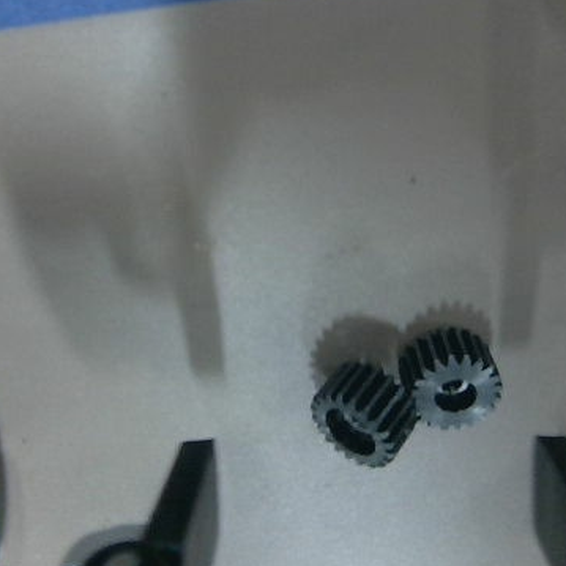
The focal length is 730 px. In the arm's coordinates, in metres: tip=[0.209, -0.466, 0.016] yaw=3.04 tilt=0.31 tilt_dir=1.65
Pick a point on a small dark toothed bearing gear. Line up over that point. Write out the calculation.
Small dark toothed bearing gear: at (363, 410)
Where the gripper would land: (371, 462)
Error right in the picture: about -0.001 m
Error up in the picture: about 0.014 m
Picture right, in the arm's axes = (cos(yaw), sin(yaw)) = (cos(3.04), sin(3.04)) = (-0.995, 0.101)
Picture up, in the arm's axes = (-sin(yaw), cos(yaw)) = (-0.101, -0.995)
Move = error right * picture right + error up * picture up = -0.001 * (-0.995, 0.101) + 0.014 * (-0.101, -0.995) = (0.000, -0.014) m
Target = tip + move = (0.209, -0.466) + (0.000, -0.014) = (0.209, -0.480) m
Length of the move = sqrt(0.000^2 + (-0.014)^2) = 0.014 m
Lined up to begin with (within 0.02 m)? 0.014 < 0.02, so yes
